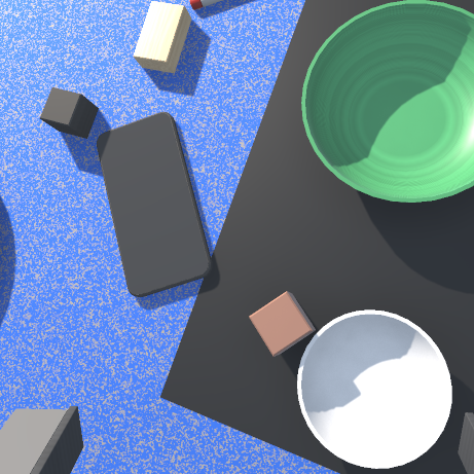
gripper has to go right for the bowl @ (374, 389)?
yes

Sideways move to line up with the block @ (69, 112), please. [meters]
left 0.181m

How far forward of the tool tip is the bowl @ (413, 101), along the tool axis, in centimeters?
31.0cm

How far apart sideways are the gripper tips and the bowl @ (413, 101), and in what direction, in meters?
right 0.116m

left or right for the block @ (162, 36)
left

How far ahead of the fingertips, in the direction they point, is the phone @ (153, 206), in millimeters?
294mm

